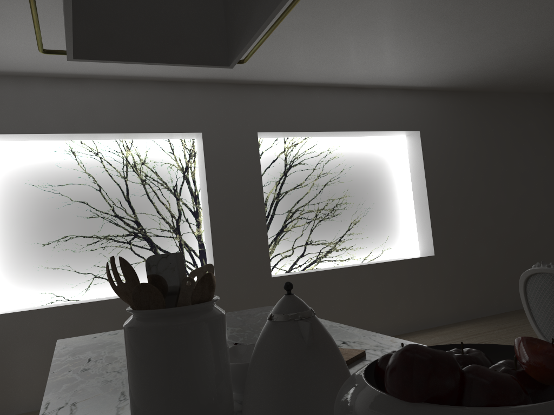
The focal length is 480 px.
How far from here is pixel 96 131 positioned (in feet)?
12.0

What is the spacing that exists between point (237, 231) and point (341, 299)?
1.15 m

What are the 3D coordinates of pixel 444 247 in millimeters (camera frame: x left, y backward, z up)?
(-1685, -4828, -400)

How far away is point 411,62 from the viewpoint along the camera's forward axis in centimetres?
404

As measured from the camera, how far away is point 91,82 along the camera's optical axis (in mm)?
3675

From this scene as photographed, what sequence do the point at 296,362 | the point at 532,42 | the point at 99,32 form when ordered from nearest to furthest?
1. the point at 296,362
2. the point at 99,32
3. the point at 532,42

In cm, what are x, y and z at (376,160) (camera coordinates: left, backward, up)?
(-106, -510, 50)

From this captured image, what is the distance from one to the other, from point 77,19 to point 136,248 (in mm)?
3148

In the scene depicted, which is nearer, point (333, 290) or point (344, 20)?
point (344, 20)

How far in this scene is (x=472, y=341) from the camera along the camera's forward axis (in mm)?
3992

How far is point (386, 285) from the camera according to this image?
452 cm

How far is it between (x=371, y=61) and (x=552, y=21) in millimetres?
1312

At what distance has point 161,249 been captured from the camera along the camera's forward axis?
164 inches

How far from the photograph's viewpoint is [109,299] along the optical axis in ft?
11.8

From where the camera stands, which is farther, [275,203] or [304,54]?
[275,203]

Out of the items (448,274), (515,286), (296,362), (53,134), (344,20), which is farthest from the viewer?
(515,286)

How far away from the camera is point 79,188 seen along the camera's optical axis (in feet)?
13.0

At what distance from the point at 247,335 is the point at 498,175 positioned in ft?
14.8

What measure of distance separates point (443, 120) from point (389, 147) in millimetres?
611

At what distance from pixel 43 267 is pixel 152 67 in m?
1.79

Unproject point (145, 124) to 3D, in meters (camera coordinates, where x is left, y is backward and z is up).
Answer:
(1.04, -3.80, 0.66)

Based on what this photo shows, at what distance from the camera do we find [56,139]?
12.1 feet
